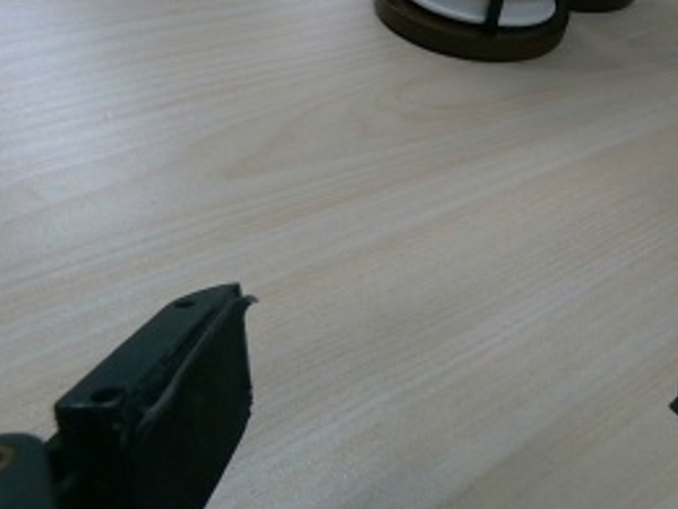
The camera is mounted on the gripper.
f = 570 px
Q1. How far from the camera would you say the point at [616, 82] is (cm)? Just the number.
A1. 27.6

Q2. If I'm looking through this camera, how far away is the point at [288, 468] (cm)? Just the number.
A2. 13.5

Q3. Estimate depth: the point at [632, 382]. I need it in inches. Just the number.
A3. 6.0

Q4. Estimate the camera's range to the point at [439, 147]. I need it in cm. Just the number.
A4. 22.7

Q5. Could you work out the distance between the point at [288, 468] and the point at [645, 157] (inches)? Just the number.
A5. 7.7

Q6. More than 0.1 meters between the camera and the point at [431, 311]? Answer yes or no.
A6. yes

